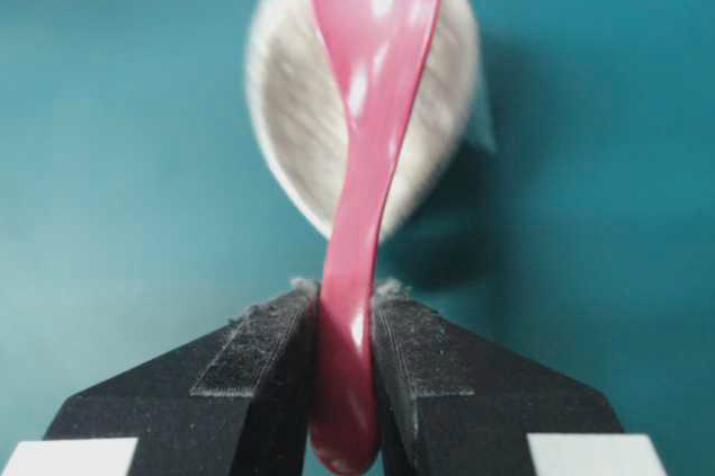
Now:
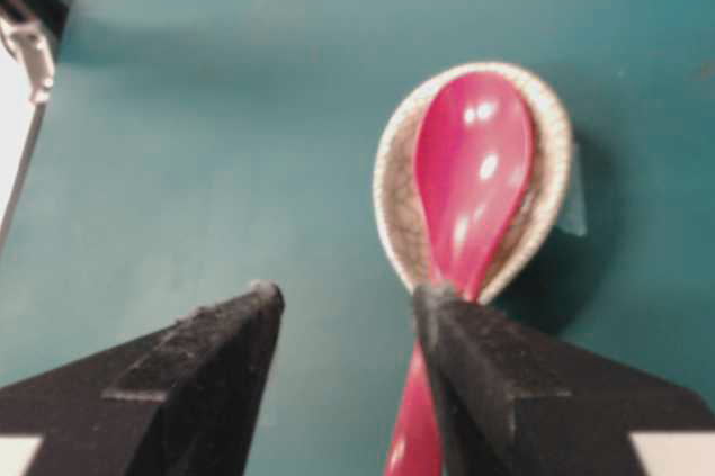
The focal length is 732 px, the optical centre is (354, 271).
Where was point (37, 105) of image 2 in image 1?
out of view
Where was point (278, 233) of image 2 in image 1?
[131, 161]
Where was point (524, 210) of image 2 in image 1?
[431, 120]
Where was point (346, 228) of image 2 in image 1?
[215, 153]
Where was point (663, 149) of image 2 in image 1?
[576, 55]
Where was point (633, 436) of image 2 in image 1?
on the gripper
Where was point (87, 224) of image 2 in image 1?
out of view
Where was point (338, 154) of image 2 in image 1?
[202, 68]
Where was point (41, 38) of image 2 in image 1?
out of view
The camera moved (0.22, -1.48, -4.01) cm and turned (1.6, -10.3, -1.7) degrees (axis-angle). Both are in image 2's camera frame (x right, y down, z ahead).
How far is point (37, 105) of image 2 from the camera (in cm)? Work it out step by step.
In image 1: out of view, so can't triangulate
Depth ≈ 35.6 cm
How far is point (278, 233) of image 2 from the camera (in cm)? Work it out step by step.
In image 1: (131, 161)
Lens distortion: small
With the camera's turn undone = (131, 161) rotated by (-1.6, 10.3, 1.7) degrees = (272, 181)
Parallax in y = 181 - 233 = -52 px
Pixels from centre = 181 - 271 = -90 px
Depth = (focal length · move down - pixels from centre · move ahead) / parallax = (732 · (-1.48) - (-90) · (-4.01)) / (-52) = (-1083.36 - 360.9) / (-52) = -1444.26 / (-52) = 27.8 cm
